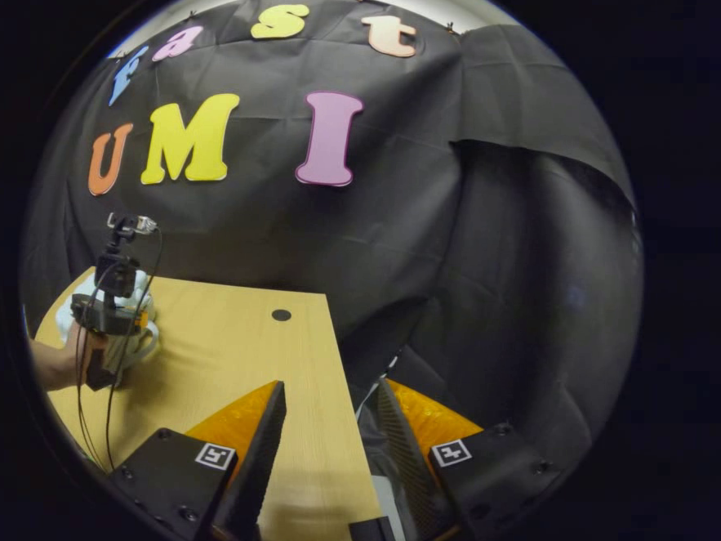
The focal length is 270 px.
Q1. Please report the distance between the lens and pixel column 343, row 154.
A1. 27.3 inches

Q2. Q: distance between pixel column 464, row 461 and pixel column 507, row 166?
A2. 35.9 inches

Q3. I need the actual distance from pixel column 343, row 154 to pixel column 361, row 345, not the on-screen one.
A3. 30.6 inches

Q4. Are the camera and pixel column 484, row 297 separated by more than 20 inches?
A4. yes

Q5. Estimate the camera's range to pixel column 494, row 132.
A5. 27.3 inches

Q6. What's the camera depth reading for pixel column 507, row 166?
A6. 28.1 inches

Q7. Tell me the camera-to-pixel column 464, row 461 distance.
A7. 2.4 inches

